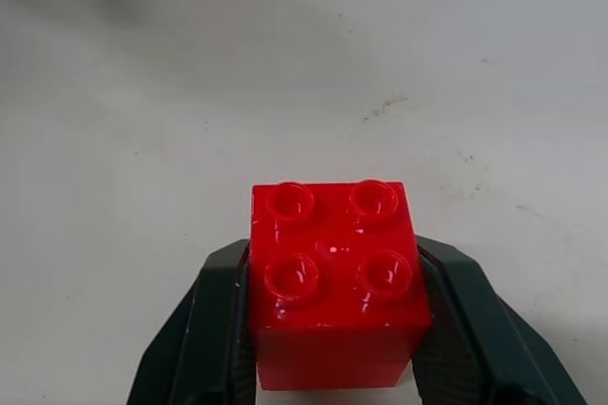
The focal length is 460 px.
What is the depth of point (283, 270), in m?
0.08
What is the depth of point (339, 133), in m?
0.14
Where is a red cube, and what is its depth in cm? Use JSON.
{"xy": [339, 317], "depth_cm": 7.3}
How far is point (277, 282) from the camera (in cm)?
7.6
